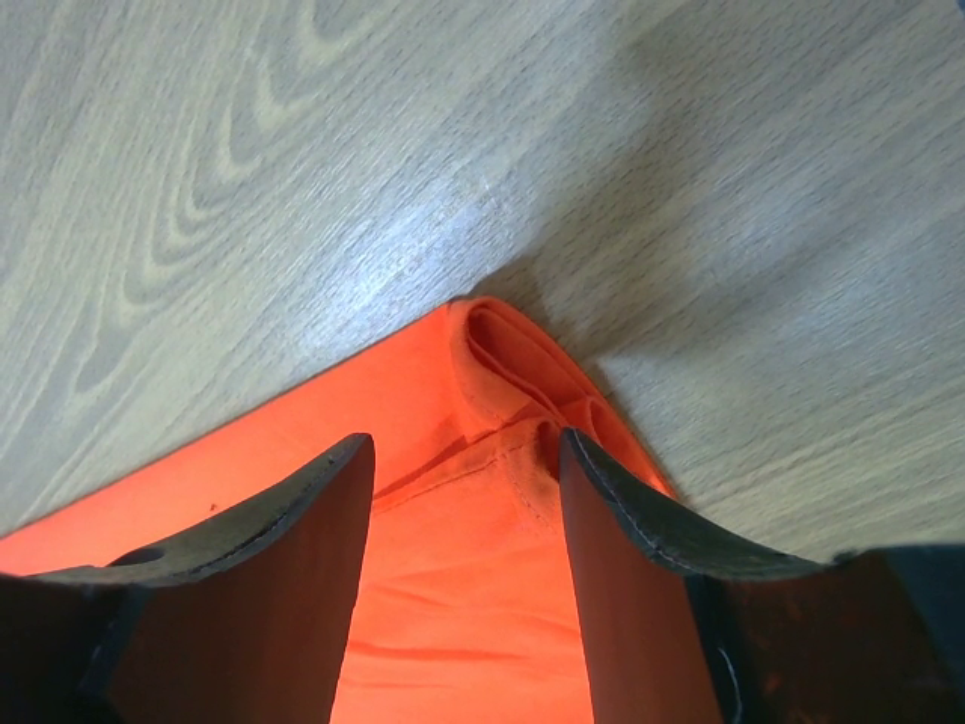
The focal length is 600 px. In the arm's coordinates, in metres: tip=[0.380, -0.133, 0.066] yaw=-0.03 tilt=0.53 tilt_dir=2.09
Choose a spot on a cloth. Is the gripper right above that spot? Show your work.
Cloth: pixel (463, 634)
Where the gripper would land: (484, 412)
Gap right in the image ~ -0.014 m
Gap up in the image ~ -0.101 m
Image right, in the arm's axes = (cos(yaw), sin(yaw)) = (cos(-0.03), sin(-0.03)) = (1.000, -0.030)
Image up, in the arm's axes = (-sin(yaw), cos(yaw)) = (0.030, 1.000)
Move = gap right * image right + gap up * image up = -0.014 * (1.000, -0.030) + (-0.101) * (0.030, 1.000) = (-0.017, -0.101) m
New position = tip + move = (0.380, -0.133) + (-0.017, -0.101) = (0.363, -0.234) m
Length of the move = sqrt((-0.017)**2 + (-0.101)**2) = 0.102 m
Lined up (within 0.02 m)? 0.102 >= 0.02, so no
